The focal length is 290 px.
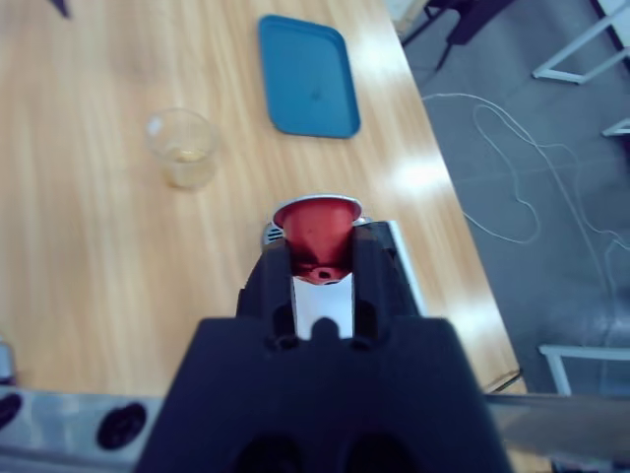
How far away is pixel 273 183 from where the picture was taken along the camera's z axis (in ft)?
1.487

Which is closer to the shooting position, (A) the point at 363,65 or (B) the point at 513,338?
(A) the point at 363,65

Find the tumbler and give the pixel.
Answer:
[182,149]

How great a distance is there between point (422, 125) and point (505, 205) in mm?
1540

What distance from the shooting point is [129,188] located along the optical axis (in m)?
0.377

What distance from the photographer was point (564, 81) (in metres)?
2.511

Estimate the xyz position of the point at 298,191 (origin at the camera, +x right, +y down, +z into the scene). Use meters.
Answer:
(-0.039, -0.093, 0.465)

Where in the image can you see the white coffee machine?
(398, 267)

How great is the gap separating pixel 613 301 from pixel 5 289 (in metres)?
3.006

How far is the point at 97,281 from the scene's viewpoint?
0.341 metres

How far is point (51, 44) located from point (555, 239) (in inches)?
97.99

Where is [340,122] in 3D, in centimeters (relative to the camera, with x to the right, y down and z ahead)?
(3.0, -23.0, 52.7)

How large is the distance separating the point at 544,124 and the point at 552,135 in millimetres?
104

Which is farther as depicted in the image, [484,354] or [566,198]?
[566,198]

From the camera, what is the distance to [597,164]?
7.835 feet

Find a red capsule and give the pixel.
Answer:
(317, 226)

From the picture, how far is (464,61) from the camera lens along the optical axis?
2045 millimetres

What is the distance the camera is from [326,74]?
541 mm

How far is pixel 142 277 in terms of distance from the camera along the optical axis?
0.358m

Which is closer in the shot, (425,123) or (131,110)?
(131,110)
